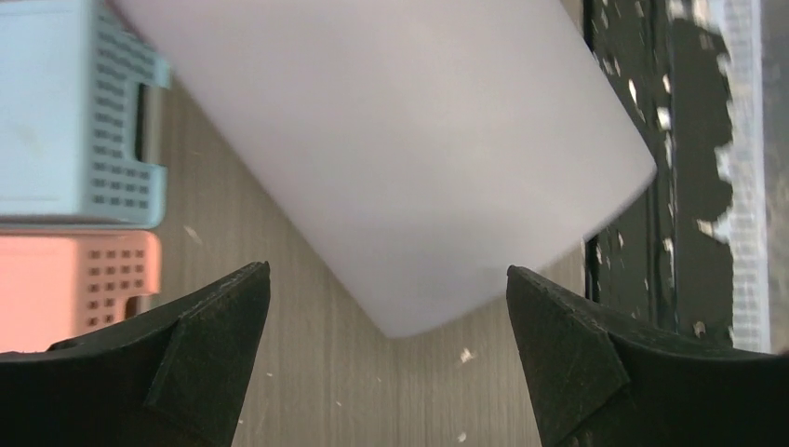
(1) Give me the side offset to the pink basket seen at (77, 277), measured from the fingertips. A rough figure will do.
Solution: left: 10 in
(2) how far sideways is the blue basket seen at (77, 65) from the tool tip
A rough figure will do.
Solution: left: 11 in
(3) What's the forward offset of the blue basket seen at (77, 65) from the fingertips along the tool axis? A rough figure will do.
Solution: about 9 in
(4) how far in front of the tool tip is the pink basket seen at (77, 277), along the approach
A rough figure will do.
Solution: about 4 in
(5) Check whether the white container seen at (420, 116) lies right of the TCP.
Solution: yes
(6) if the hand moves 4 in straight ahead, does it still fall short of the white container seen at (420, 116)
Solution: no
